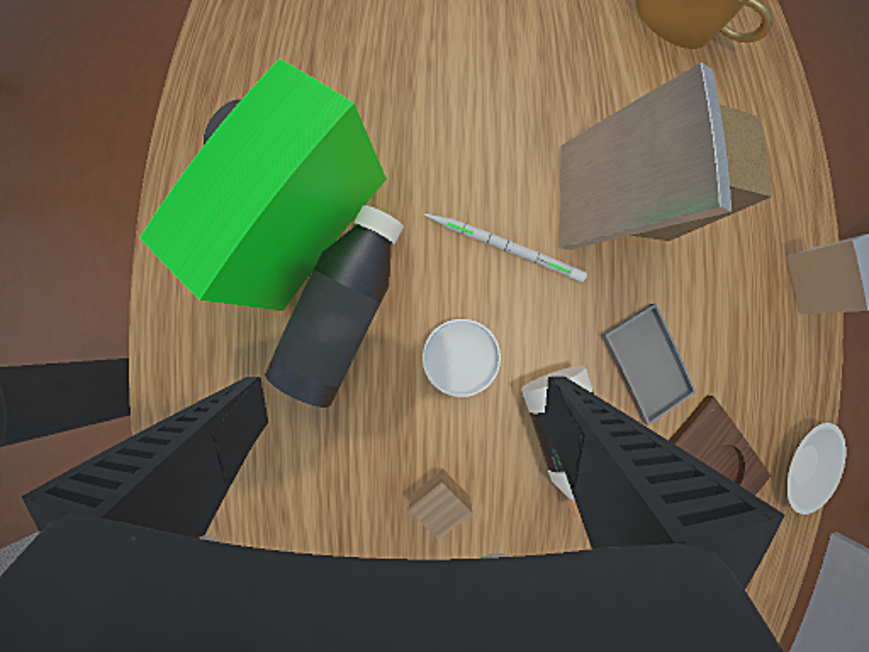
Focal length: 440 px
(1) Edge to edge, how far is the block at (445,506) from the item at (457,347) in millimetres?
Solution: 54
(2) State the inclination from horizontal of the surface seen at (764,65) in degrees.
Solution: 0
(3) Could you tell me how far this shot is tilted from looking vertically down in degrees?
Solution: 2
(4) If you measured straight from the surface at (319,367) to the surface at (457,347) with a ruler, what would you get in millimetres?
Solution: 93
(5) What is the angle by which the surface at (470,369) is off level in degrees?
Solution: 0
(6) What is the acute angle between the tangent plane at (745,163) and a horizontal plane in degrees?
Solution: 0
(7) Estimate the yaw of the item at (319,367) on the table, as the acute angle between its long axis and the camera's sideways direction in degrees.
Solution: 63
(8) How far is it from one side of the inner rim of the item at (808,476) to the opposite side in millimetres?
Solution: 73
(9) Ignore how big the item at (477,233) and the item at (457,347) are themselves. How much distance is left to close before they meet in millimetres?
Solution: 53
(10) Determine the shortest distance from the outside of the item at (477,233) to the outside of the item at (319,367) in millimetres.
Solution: 21
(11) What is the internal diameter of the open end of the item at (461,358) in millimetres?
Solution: 48
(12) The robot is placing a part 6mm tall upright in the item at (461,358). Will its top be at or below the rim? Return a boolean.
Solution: true
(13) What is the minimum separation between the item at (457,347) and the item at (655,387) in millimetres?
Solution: 74
